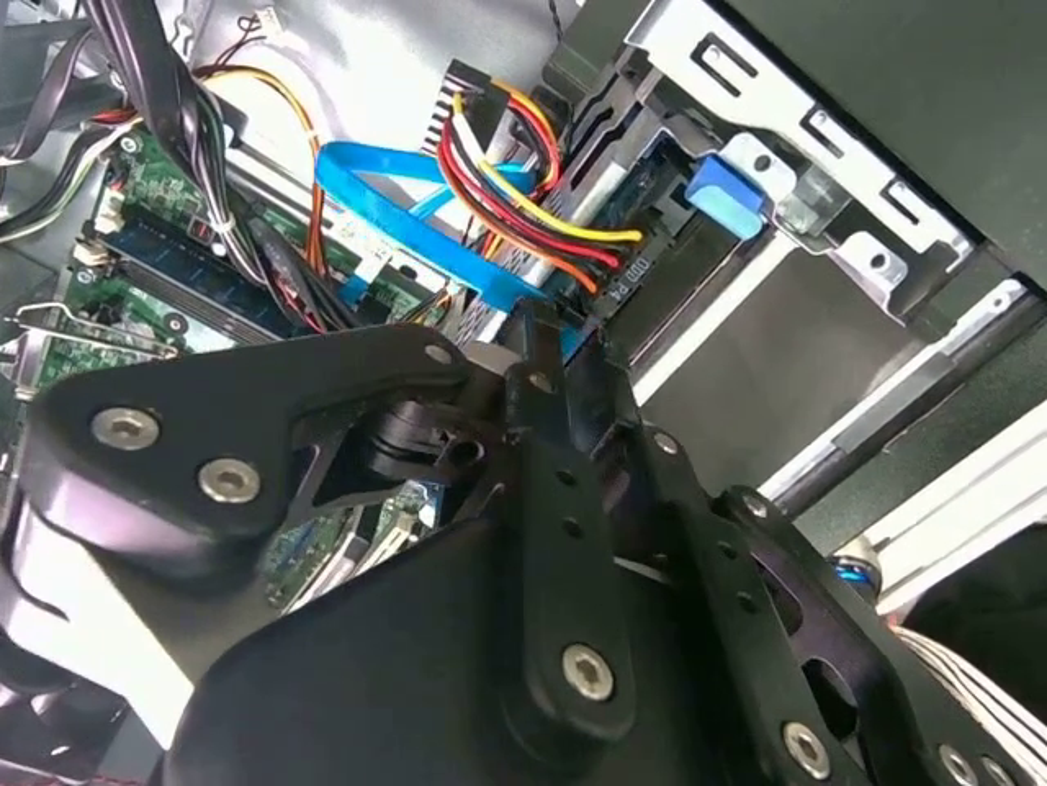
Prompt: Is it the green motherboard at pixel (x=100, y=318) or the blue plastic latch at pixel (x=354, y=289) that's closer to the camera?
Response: The blue plastic latch.

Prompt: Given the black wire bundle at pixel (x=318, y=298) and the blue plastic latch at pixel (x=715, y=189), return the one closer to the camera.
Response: The blue plastic latch.

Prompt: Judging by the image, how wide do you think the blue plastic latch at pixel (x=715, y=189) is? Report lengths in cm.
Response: Roughly 1.1cm.

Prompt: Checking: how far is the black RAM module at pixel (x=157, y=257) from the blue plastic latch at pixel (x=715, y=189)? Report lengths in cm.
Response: Roughly 24.6cm.

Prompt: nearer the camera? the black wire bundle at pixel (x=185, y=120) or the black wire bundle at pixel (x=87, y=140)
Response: The black wire bundle at pixel (x=185, y=120).

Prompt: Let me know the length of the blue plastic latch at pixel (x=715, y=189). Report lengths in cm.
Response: Roughly 1.8cm.

